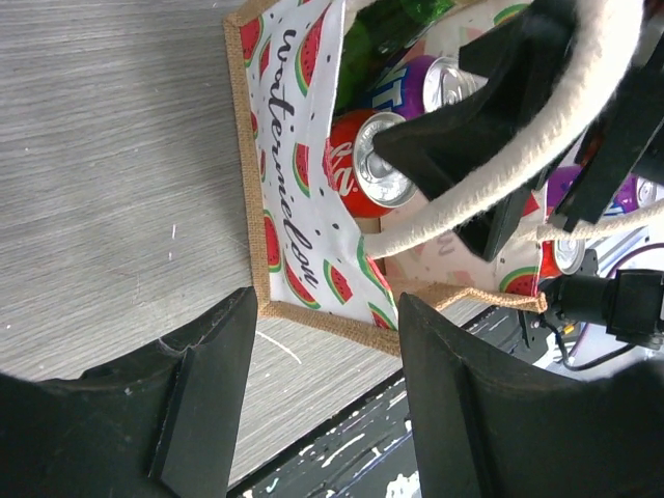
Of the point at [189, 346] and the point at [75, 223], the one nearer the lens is the point at [189, 346].
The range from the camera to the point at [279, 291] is 30.4 centimeters.
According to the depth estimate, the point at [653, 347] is 44.4 centimeters from the camera.
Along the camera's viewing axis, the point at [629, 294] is 46.5 centimeters out.
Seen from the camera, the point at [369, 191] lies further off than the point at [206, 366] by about 13.3 centimeters.
